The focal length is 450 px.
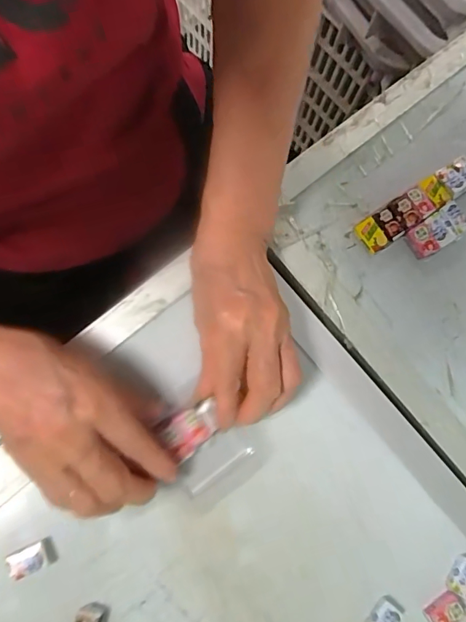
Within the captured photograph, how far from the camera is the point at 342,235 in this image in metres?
0.357

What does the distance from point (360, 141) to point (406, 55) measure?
30.5 centimetres

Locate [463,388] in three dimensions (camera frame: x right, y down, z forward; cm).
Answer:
(17.7, 5.9, 33.9)

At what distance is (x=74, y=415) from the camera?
0.831ft

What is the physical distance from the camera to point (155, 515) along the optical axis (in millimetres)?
303

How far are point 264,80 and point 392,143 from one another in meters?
0.145

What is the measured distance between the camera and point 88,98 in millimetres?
252

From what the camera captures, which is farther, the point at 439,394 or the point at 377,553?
the point at 439,394

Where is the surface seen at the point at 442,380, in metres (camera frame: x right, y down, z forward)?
(0.160, 0.053, 0.338)

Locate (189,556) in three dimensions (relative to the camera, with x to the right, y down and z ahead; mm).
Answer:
(-30, 168, 300)

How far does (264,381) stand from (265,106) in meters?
0.172

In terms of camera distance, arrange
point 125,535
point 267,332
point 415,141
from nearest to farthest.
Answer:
point 267,332
point 125,535
point 415,141

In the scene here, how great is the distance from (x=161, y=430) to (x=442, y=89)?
36.5 centimetres

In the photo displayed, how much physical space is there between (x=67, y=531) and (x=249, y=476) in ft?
0.422

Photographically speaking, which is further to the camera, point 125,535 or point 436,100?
point 436,100

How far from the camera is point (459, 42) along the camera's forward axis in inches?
16.02

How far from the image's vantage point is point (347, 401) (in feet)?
1.068

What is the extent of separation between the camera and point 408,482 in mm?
316

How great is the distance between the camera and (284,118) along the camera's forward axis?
0.976 feet

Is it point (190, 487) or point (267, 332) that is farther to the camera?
point (190, 487)

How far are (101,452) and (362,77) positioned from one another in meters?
0.722

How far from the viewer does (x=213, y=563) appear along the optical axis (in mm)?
300

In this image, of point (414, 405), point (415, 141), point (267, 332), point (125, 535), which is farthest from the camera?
point (415, 141)
